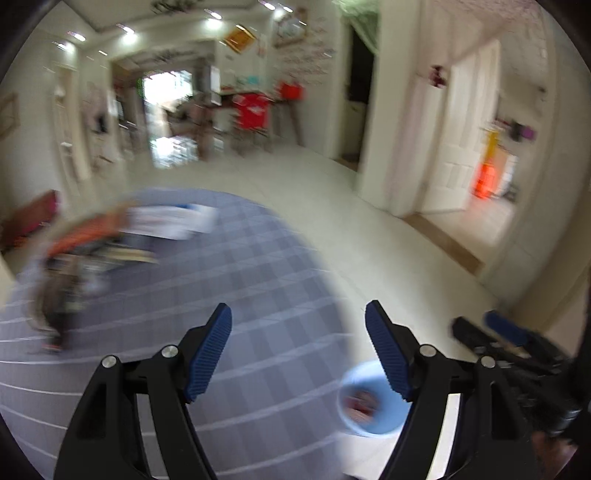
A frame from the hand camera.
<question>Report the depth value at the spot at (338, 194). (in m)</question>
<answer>1.86</answer>
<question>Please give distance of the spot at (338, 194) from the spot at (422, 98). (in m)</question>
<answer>1.06</answer>
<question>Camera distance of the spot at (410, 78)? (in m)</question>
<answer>1.02</answer>
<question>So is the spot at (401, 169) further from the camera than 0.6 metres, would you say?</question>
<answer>yes</answer>
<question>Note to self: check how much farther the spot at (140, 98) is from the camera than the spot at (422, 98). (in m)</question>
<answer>1.90</answer>
